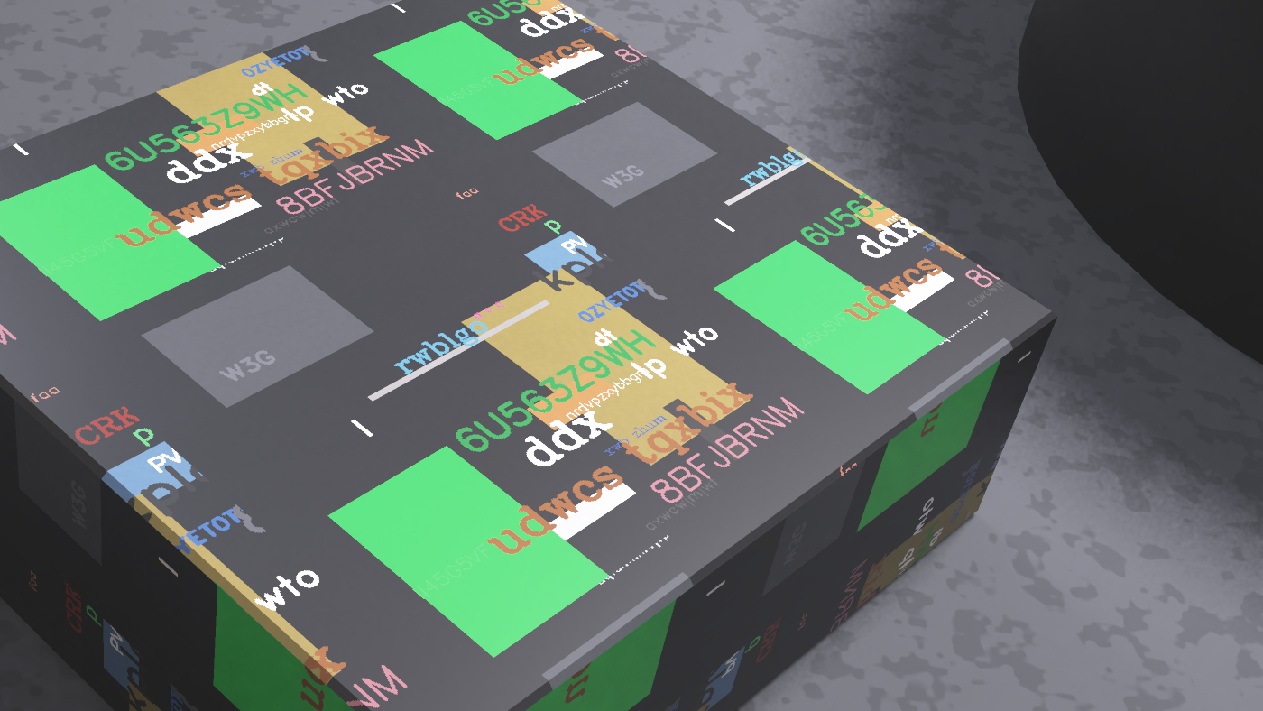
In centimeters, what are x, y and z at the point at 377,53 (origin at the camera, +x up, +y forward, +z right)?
(4.5, 28.4, -3.8)

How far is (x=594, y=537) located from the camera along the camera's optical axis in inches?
8.48

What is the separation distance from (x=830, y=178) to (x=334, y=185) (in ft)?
0.241

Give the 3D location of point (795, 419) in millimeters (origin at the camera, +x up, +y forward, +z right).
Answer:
(-8, 237, 21)

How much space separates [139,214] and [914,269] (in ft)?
0.348

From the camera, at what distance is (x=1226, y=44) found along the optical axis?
1.037ft

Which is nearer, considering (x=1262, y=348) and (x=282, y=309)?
(x=282, y=309)

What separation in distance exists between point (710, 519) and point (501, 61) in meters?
0.097

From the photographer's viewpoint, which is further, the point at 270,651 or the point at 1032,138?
the point at 1032,138

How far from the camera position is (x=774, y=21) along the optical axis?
1.294ft

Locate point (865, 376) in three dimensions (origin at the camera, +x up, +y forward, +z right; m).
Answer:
(-0.003, 0.246, 0.031)

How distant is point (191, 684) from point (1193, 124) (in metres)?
0.200

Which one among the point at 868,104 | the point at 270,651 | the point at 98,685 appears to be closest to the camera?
the point at 270,651

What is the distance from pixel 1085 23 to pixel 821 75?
5.5 cm

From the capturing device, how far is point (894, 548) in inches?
10.49

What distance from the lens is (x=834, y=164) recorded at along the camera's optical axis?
35.7 centimetres

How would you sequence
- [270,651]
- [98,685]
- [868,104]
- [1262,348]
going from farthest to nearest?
[868,104], [1262,348], [98,685], [270,651]

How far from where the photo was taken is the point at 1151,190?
0.339 meters

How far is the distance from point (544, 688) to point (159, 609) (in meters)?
0.048

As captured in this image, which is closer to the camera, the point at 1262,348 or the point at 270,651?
the point at 270,651

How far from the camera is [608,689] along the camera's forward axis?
0.211m

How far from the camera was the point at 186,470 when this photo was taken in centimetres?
21.3

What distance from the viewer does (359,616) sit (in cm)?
20.1
